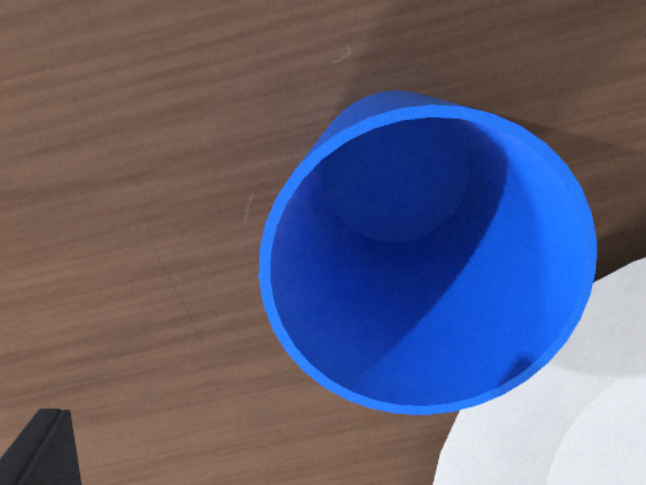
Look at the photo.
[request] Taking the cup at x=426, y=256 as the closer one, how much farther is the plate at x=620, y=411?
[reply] 0.04 meters.
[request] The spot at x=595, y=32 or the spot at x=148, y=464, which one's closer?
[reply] The spot at x=595, y=32.
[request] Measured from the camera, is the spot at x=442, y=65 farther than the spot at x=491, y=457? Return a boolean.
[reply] False
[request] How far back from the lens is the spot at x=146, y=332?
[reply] 0.30 meters.
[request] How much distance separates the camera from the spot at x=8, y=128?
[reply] 0.27 meters.
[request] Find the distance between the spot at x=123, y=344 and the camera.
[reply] 0.30 meters.
